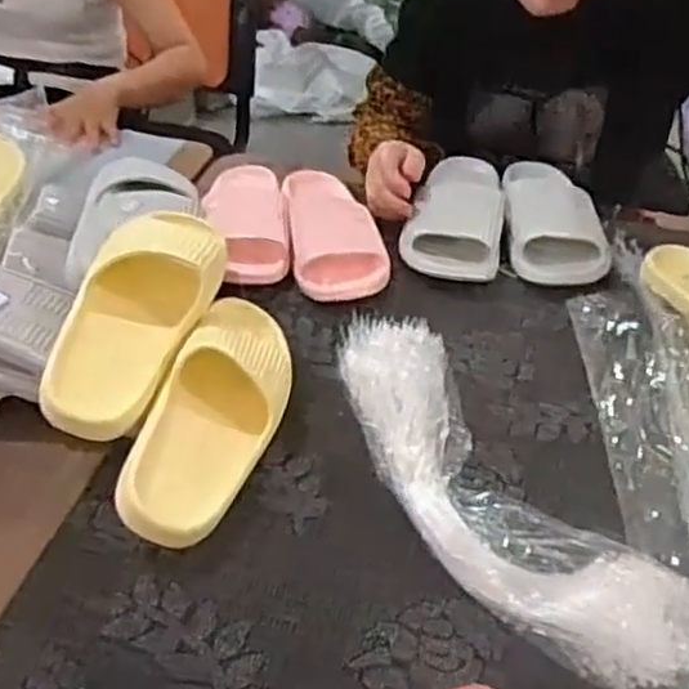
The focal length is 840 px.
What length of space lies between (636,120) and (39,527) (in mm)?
896

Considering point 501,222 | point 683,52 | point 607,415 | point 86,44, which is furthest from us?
point 86,44

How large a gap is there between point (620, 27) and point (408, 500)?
746mm

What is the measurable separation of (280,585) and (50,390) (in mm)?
226

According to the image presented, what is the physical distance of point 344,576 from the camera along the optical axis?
0.63 m

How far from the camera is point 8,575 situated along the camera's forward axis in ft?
2.02

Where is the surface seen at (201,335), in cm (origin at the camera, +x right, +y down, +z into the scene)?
(-11.9, -0.8, 71.4)

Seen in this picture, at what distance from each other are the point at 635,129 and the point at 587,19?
0.522 feet

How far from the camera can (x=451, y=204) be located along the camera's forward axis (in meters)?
0.98

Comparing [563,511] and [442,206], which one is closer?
[563,511]

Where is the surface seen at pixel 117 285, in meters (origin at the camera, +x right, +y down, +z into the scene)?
(-0.184, -0.048, 0.695)

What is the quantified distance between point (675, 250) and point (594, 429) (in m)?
0.29

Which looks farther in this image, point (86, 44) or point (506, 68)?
point (86, 44)

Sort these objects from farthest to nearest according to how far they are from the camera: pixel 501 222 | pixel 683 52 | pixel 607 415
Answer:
1. pixel 683 52
2. pixel 501 222
3. pixel 607 415

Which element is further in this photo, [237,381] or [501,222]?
[501,222]

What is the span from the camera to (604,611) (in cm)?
54.8

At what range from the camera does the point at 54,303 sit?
75.2 centimetres

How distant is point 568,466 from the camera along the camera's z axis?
71.6cm

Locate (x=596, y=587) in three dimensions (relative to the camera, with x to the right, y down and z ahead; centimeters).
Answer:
(17.0, 16.4, 56.4)

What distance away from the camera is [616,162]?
114.0 cm

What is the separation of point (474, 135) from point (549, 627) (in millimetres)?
777

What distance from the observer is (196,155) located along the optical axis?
114.9 cm

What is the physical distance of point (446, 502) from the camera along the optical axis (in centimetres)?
64.1
